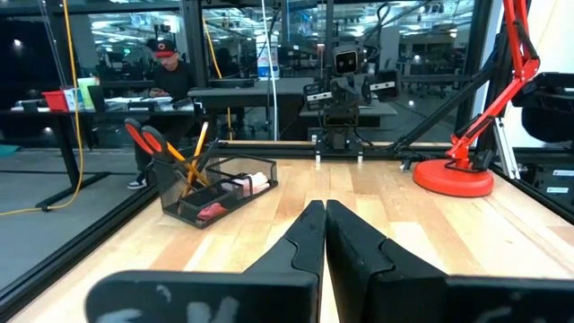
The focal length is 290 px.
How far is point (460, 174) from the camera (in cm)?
57.4
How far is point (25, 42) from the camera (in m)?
3.176
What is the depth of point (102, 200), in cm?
234.4
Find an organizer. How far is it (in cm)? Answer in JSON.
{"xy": [213, 200], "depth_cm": 47.5}
